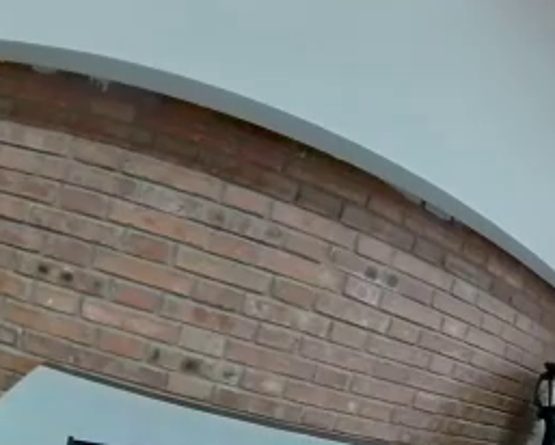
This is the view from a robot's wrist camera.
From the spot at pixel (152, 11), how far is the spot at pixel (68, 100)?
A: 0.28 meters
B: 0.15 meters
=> A: 0.28 meters
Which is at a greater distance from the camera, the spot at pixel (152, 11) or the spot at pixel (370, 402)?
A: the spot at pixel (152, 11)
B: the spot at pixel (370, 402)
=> B: the spot at pixel (370, 402)
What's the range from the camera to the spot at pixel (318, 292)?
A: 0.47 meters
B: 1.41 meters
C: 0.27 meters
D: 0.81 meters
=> D: 0.81 meters
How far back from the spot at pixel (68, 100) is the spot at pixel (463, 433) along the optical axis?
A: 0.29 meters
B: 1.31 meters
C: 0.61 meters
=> A: 0.29 meters
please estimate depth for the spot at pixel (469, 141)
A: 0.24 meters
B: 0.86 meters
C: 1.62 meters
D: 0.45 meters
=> B: 0.86 meters
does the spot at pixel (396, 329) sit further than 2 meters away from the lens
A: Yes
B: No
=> B: No
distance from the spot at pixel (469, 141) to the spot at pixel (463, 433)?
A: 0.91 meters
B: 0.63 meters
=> A: 0.91 meters
